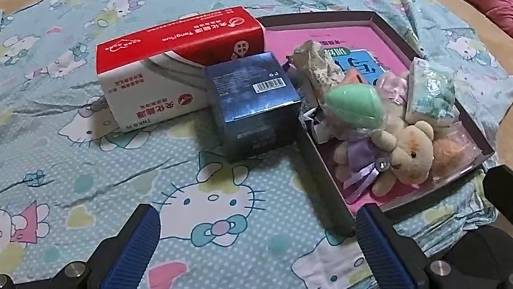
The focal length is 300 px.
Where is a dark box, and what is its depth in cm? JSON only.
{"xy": [253, 97], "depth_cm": 26.5}
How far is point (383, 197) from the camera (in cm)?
26.7
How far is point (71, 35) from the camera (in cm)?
42.1
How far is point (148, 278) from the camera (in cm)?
21.2
